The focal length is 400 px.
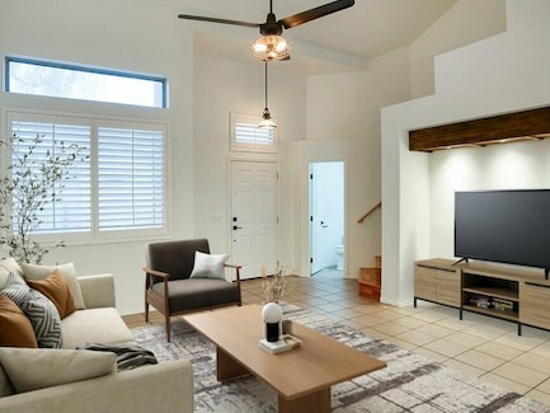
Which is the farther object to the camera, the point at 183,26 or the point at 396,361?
the point at 183,26

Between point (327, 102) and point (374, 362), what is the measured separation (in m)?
5.40

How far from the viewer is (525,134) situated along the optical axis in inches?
153

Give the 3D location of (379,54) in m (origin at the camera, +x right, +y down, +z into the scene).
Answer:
(1.72, -2.51, 6.58)

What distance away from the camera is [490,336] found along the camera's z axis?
13.1 ft

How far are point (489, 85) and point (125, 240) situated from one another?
14.5ft

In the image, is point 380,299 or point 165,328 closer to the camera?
point 165,328

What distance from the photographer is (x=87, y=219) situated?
15.4ft

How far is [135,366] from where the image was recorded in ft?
6.71

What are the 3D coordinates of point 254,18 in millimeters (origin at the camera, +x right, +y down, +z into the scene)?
(-268, -2507, 5342)

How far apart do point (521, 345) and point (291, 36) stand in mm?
4853

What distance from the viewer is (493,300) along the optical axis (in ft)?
14.3

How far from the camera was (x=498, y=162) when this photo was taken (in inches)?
181

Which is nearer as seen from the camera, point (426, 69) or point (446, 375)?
point (446, 375)

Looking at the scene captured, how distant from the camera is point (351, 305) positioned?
5236 mm

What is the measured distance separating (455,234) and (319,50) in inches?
137

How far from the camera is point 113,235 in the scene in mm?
4834

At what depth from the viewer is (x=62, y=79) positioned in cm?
461

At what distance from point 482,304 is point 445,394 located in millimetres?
1925

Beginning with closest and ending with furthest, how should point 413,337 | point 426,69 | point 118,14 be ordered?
point 413,337, point 118,14, point 426,69

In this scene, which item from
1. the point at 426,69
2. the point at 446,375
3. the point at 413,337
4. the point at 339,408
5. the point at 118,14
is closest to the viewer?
the point at 339,408

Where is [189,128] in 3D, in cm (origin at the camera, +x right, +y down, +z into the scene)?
(-111, -102, 528)

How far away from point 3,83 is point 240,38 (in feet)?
9.43
